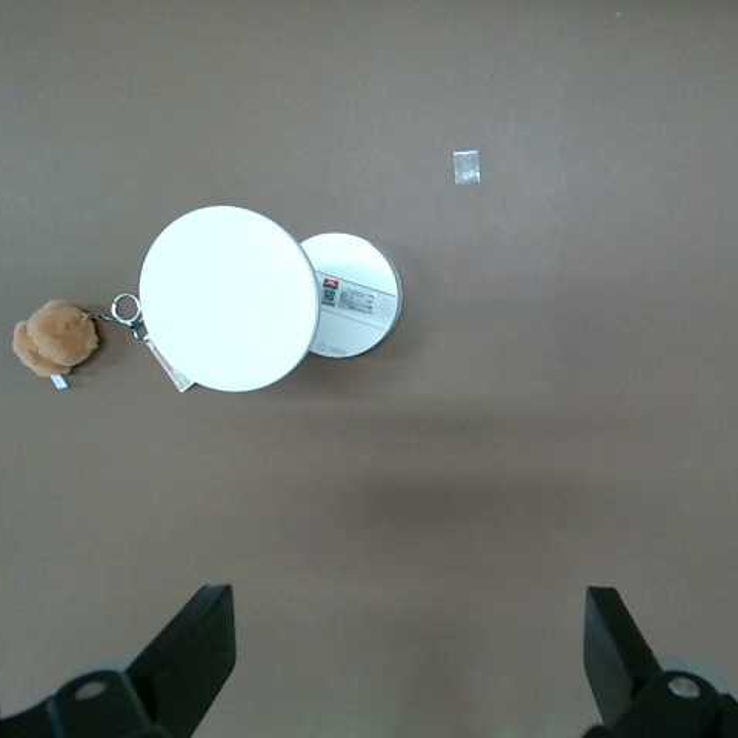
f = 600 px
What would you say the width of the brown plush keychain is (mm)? 79 mm
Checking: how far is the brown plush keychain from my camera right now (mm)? 575 mm
